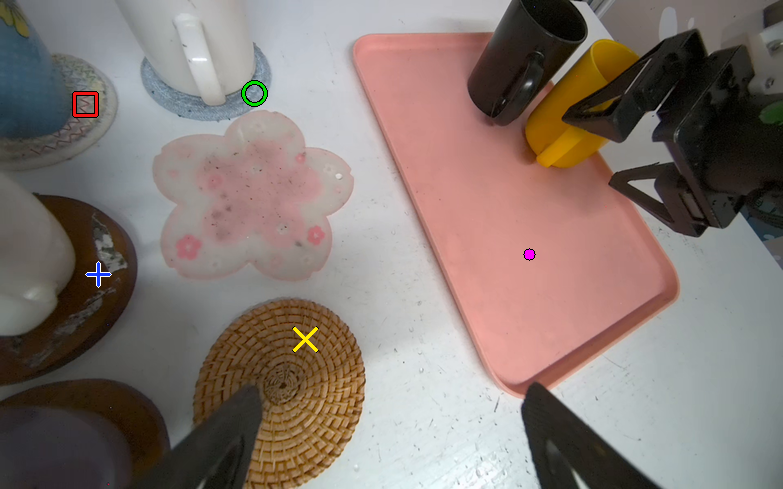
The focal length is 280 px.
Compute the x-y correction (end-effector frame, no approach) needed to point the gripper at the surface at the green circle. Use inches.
4.9 inches left, 3.4 inches up.
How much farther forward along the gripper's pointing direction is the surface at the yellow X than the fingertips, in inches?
Approximately 3.4 inches.
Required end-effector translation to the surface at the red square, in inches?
9.4 inches left, 3.1 inches up, 7.1 inches forward.
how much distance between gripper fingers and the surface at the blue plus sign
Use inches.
Approximately 8.0 inches.
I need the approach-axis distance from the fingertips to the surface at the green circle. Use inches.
Approximately 9.1 inches.
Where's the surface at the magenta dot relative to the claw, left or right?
Right.
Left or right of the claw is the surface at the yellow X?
Left.
